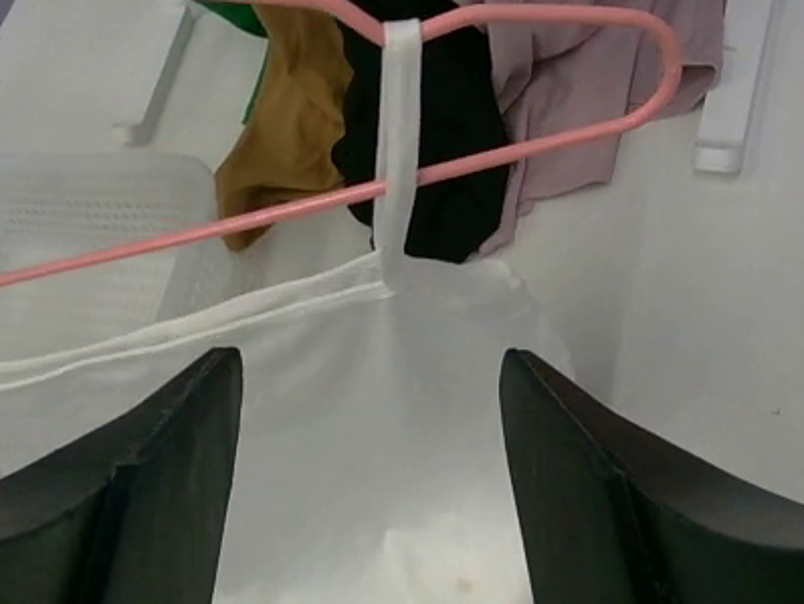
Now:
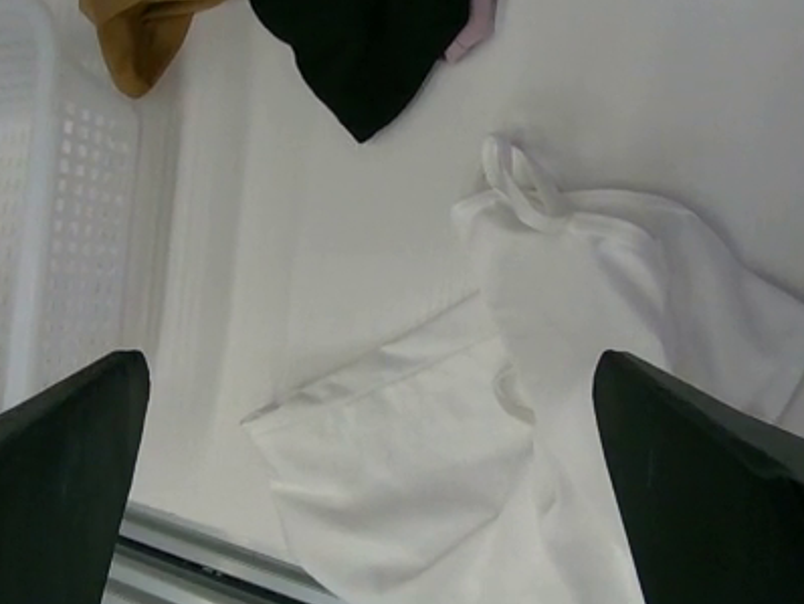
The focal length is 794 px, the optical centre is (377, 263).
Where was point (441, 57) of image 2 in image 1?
[475, 250]
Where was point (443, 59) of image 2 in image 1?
[476, 252]
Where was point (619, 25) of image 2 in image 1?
[599, 245]
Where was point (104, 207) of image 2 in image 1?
hidden
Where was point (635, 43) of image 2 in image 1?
[609, 258]
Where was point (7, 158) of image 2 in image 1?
[113, 284]
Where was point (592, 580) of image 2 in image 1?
out of view
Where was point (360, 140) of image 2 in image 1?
hidden
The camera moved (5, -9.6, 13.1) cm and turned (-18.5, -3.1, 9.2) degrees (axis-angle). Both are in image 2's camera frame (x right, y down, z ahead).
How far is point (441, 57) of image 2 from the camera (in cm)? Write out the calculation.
Same point in image 1: (475, 250)
Lens distortion: small
Corrected for the turn = (475, 250) rotated by (18.5, 3.1, -9.2) degrees = (502, -38)
Shift in y = -38 - 57 = -95 px
Pixels from centre = -38 - 263 = -301 px
Depth = (focal length * move down - pixels from centre * move ahead) / shift = (794 * (-9.6) - (-301) * 13.1) / (-95) = (-7622.4 - (-3943.1)) / (-95) = -3679.3 / (-95) = 38.7 cm
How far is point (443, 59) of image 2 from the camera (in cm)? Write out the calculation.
Same point in image 1: (476, 252)
Lens distortion: small
Corrected for the turn = (476, 252) rotated by (18.5, 3.1, -9.2) degrees = (503, -36)
Shift in y = -36 - 59 = -95 px
Pixels from centre = -36 - 263 = -299 px
Depth = (focal length * move down - pixels from centre * move ahead) / shift = (794 * (-9.6) - (-299) * 13.1) / (-95) = (-7622.4 - (-3916.9)) / (-95) = -3705.5 / (-95) = 39.0 cm
